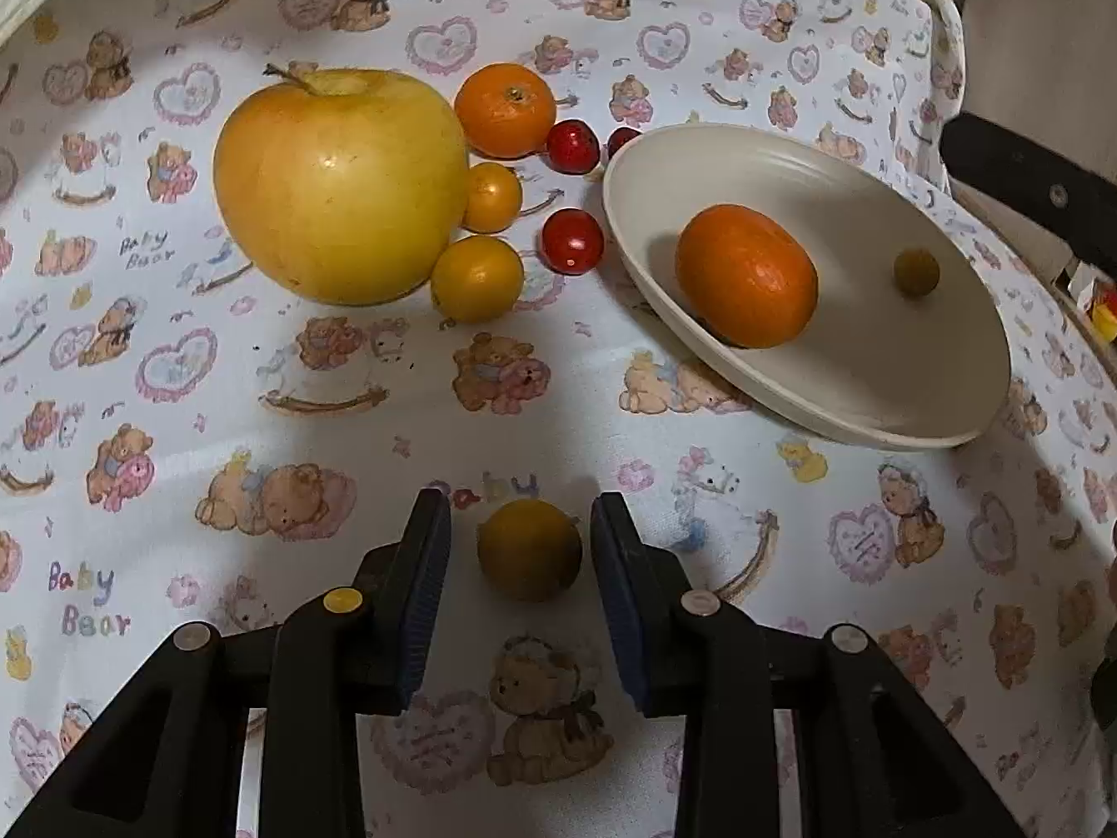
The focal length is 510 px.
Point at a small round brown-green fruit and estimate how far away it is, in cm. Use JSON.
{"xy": [528, 547], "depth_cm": 10.8}
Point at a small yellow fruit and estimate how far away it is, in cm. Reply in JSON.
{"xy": [477, 276], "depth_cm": 15.7}
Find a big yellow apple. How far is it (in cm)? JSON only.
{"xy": [339, 179], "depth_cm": 13.1}
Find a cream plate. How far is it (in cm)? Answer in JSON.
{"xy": [890, 371], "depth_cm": 16.3}
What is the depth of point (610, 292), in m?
0.185
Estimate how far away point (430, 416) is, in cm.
14.9
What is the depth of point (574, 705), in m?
0.100
